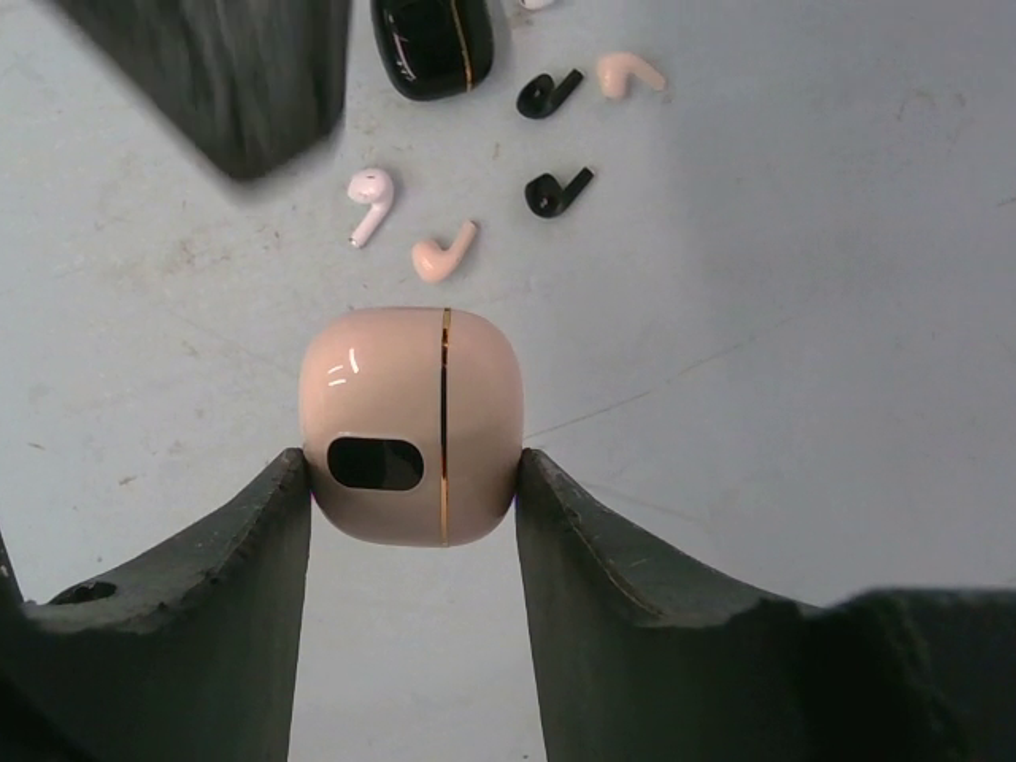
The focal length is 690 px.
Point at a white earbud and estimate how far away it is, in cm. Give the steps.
Position in the image: (370, 183)
Opposite edges: (371, 169), (371, 235)
Span in pixels = 235 − 169 = 66 px
True span ≈ 2.6 cm
Distance = focal length × true span ÷ span in pixels = 690 × 2.6 ÷ 66 = 27.2 cm
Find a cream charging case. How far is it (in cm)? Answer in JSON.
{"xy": [408, 377], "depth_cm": 12.5}
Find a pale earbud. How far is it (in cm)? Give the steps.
Position in the image: (619, 64)
Opposite edges: (599, 79), (654, 69)
Span in pixels = √((654 − 599)² + (79 − 69)²) = 56 px
True span ≈ 2.3 cm
Distance = focal length × true span ÷ span in pixels = 690 × 2.3 ÷ 56 = 28.3 cm
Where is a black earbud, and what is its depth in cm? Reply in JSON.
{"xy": [543, 94], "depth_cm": 27.4}
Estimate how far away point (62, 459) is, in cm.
28.3
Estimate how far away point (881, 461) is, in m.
0.310
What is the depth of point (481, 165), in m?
0.286
